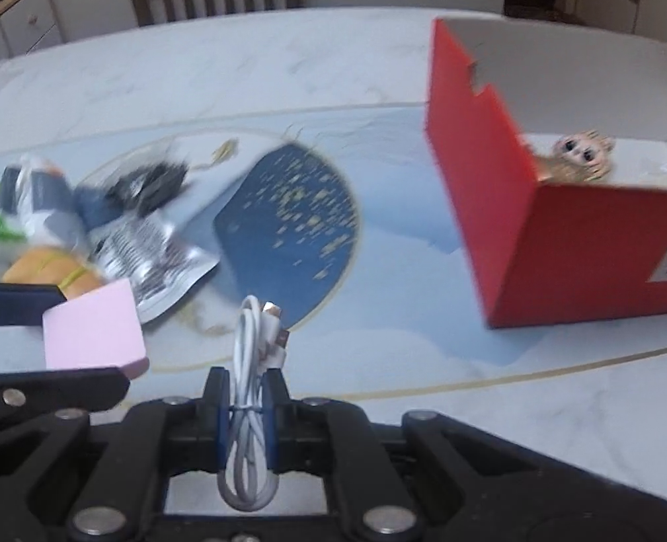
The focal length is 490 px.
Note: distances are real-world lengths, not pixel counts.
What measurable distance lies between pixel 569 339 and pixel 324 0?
1214 mm

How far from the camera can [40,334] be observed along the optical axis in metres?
0.28

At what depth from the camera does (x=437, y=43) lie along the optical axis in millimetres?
337

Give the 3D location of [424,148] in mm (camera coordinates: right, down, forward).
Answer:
(78, -102, 401)

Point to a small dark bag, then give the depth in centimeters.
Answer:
(149, 180), 34.1 centimeters

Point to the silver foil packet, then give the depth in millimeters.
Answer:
(156, 262), 298 millimeters

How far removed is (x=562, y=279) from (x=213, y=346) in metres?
0.20

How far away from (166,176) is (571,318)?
29.7cm

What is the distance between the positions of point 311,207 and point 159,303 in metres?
0.13

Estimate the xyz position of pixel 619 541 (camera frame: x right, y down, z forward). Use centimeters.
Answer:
(3.8, 3.3, 4.7)

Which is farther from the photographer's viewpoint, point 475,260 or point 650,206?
point 475,260

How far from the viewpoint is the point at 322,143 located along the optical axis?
406mm

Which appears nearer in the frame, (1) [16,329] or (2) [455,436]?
(2) [455,436]

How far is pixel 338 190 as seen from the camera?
14.39 inches

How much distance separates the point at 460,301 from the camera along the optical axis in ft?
0.97

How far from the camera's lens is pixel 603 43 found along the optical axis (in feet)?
1.13

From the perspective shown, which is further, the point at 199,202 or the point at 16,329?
the point at 199,202

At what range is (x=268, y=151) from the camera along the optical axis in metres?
0.40

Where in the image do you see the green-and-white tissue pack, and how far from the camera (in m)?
(30, 203), 0.295 m

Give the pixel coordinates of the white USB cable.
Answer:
(255, 361)

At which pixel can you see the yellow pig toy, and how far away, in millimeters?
(53, 269), 252 millimeters

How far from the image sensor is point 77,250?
29.3 centimetres
